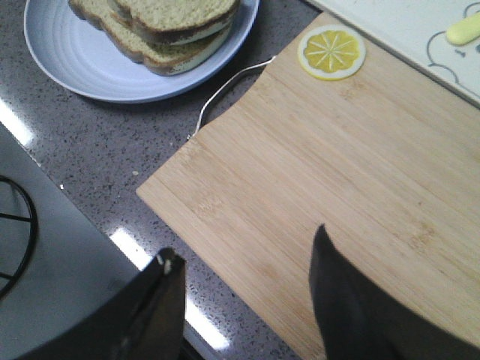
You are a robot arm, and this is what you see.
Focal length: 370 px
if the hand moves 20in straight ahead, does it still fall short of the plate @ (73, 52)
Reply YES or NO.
NO

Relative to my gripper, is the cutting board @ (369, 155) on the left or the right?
right

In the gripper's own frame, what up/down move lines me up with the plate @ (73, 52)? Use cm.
5.1cm up

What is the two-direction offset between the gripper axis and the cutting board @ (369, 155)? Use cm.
10.1cm to the right, then 2.1cm down

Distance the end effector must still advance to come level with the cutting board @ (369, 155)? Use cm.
18.4cm

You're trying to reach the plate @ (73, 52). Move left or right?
left

